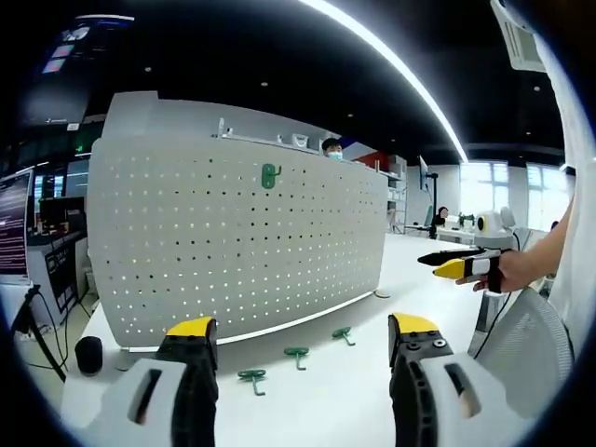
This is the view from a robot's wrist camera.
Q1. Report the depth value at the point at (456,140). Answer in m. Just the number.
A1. 2.74

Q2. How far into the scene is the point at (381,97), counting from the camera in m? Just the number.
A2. 2.37

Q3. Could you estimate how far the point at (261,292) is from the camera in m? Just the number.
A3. 0.36

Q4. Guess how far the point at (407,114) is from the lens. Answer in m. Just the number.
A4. 2.69

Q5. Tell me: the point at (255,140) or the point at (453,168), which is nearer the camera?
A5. point at (255,140)

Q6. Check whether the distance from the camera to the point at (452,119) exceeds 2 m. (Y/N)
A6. Y

